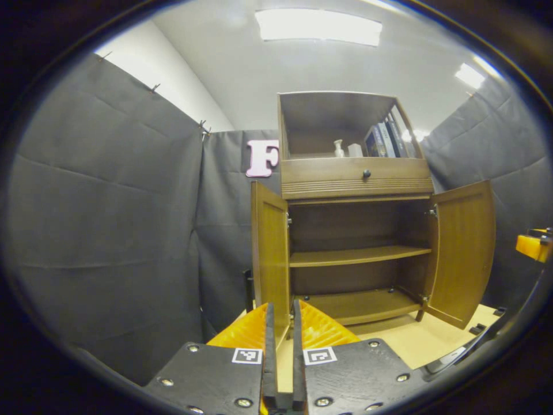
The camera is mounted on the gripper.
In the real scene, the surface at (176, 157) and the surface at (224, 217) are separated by 64 cm, point to point.
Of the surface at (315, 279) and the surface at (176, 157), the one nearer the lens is the surface at (315, 279).
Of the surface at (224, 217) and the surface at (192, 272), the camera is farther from the surface at (224, 217).
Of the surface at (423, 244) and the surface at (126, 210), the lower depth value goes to the surface at (423, 244).
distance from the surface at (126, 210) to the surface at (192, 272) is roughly 64 cm
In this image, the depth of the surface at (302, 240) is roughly 98 cm.
